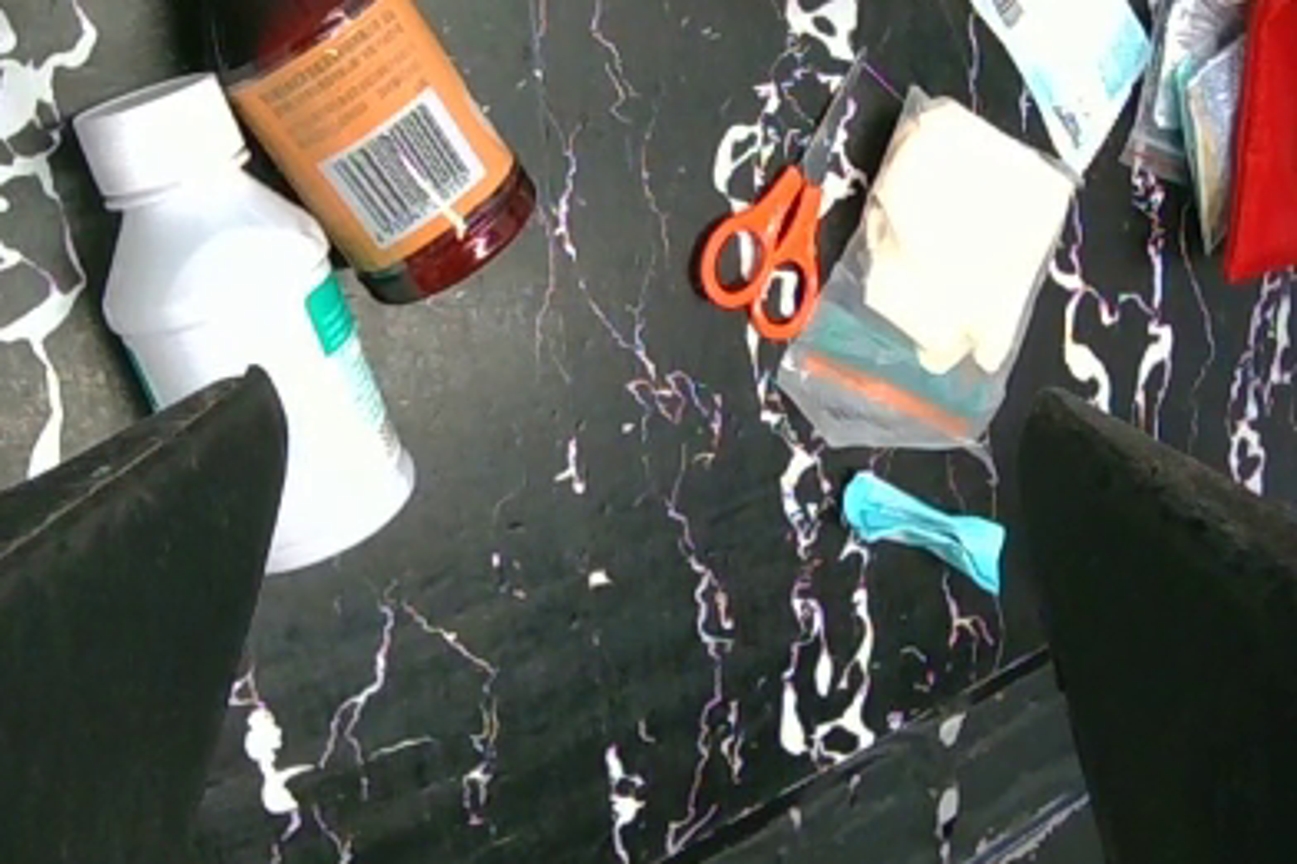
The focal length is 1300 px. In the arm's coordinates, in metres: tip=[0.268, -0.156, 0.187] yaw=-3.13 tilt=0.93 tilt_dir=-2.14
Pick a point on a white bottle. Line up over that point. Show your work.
White bottle: pixel (223, 283)
Where the gripper would land: (258, 264)
Error right in the picture ≈ -0.007 m
Error up in the picture ≈ -0.003 m
Picture right, in the arm's axes = (cos(yaw), sin(yaw)) = (cos(-3.13), sin(-3.13)) = (-1.000, -0.012)
Picture up, in the arm's axes = (-sin(yaw), cos(yaw)) = (0.012, -1.000)
Move = error right × picture right + error up × picture up = -0.007 × (-1.000, -0.012) + (-0.003) × (0.012, -1.000) = (0.007, 0.003) m
Goal = tip + move = (0.268, -0.156) + (0.007, 0.003) = (0.275, -0.153) m
Distance to move = √(0.007² + 0.003²) = 0.008 m
Lined up before moving (within 0.02 m)? 0.008 < 0.02, so yes
